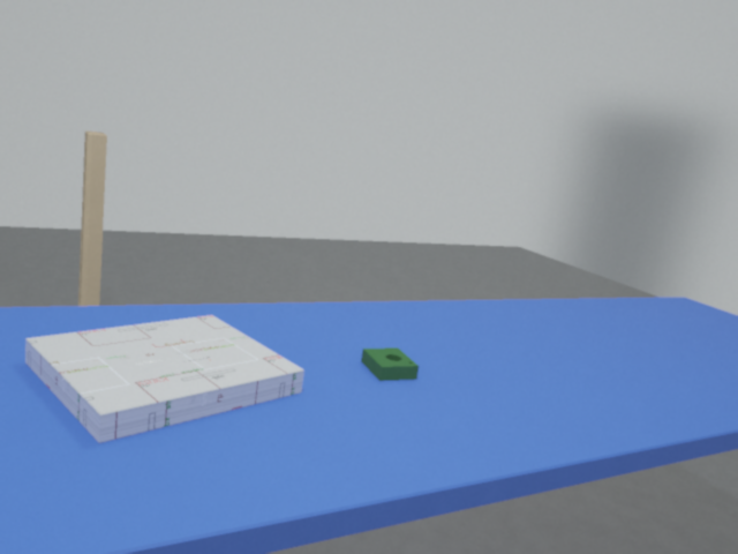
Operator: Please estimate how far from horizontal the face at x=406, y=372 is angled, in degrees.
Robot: 88 deg.
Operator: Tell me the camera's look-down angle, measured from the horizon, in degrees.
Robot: 14 deg.
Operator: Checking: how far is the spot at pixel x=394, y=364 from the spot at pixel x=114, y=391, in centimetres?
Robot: 33.9 centimetres.
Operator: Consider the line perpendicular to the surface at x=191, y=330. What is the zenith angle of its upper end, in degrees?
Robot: 0 deg.
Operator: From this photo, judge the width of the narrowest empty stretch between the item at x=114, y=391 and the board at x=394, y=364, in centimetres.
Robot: 11.2 centimetres.
